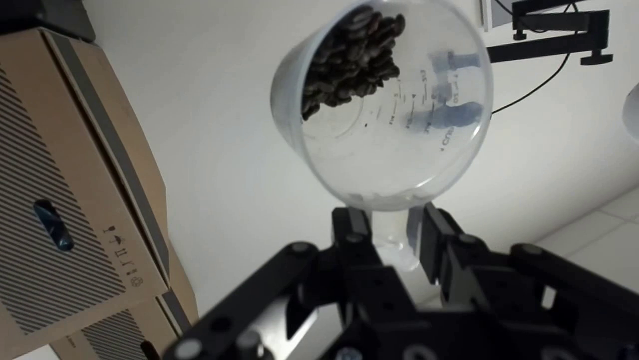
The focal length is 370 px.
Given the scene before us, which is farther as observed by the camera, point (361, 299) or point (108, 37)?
point (108, 37)

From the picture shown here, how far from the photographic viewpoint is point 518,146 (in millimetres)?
1410

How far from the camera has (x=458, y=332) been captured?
8.8 cm

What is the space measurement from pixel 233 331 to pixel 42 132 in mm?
618

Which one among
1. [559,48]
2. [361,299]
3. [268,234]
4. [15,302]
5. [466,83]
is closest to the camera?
[361,299]

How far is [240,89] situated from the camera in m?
1.016

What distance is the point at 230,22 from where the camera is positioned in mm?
956

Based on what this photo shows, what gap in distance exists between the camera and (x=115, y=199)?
0.604 metres

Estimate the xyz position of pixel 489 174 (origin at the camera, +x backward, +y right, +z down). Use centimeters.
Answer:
(-142.5, 65.7, -2.7)

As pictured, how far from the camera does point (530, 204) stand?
1.542 metres

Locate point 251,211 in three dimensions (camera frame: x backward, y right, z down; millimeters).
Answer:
(-1138, -214, 95)

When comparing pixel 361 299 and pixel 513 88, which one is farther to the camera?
pixel 513 88

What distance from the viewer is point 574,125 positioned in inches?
56.46

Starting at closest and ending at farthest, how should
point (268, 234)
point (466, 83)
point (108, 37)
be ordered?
point (466, 83) < point (108, 37) < point (268, 234)

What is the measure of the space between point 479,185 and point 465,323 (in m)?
1.463

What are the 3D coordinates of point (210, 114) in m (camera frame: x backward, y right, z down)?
(-1.019, -0.306, -0.185)

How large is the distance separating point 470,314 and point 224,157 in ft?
3.354

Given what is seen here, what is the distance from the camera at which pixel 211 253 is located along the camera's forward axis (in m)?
1.156

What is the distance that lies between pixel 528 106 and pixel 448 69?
1.398 meters

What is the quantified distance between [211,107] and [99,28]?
0.318 m

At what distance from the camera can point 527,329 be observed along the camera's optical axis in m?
0.079

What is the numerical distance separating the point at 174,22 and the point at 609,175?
5.861ft

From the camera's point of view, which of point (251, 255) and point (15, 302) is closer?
point (15, 302)
